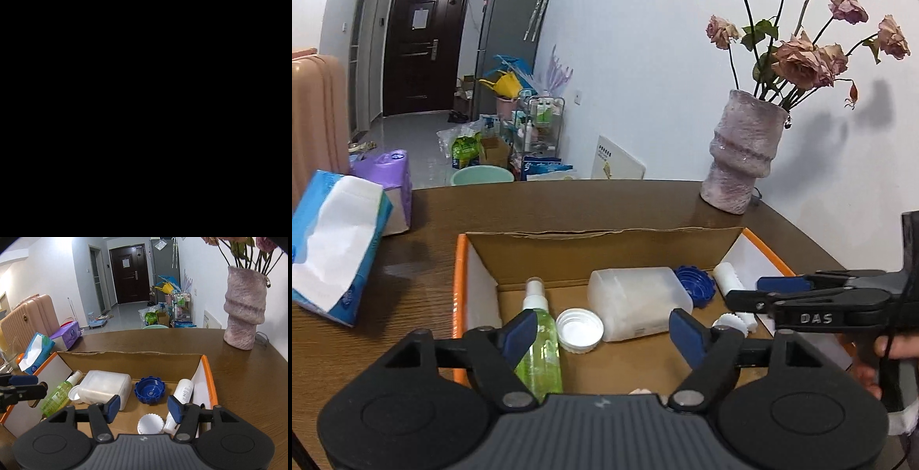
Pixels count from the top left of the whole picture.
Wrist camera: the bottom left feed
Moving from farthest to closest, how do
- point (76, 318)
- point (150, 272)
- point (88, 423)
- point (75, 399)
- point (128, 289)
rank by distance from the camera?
point (128, 289) > point (150, 272) > point (76, 318) > point (75, 399) > point (88, 423)

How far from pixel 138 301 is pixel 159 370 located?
15.084ft

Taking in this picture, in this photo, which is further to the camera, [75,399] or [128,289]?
[128,289]

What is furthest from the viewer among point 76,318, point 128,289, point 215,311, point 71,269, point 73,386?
point 128,289

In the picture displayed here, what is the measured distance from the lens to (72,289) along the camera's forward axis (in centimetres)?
203.5

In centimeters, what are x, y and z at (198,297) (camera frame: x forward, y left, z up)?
(132.4, -62.8, 81.8)

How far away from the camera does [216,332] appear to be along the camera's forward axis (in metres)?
0.42

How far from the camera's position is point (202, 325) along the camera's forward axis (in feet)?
4.35

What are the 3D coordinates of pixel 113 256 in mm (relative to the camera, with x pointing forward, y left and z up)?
(3174, 1000, 3621)

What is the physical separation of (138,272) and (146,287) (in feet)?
1.95

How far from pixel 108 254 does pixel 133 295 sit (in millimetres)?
1782

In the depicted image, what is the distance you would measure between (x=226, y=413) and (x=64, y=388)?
0.27 m

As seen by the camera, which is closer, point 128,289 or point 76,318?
point 76,318

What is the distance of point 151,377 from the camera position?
0.24 metres

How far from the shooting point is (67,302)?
2.21m

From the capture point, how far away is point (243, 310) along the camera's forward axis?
0.25 meters

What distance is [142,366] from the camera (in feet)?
0.80

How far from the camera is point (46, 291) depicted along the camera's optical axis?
197.4 centimetres

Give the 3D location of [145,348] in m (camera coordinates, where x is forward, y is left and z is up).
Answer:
(0.372, -0.003, 0.050)

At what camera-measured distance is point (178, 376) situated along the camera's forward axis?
241mm

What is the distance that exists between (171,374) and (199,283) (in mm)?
1457

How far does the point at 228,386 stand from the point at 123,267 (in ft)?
15.34

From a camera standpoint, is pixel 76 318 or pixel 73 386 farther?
pixel 76 318
